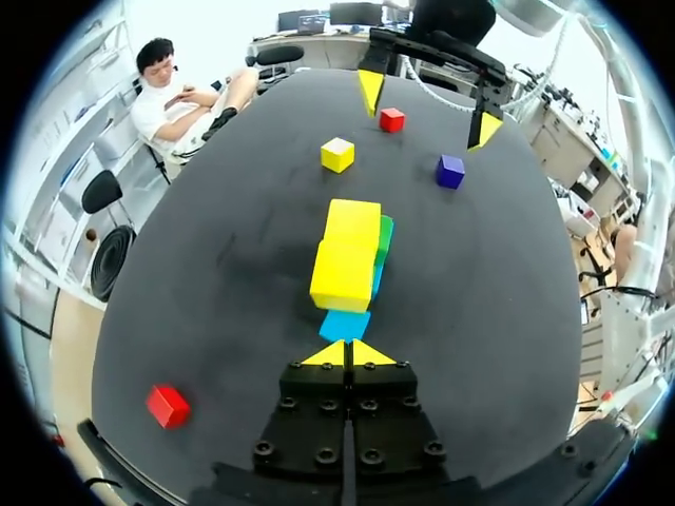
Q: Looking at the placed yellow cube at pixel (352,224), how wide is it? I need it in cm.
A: ~3.1 cm
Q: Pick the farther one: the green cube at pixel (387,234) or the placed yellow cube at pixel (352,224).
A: the green cube
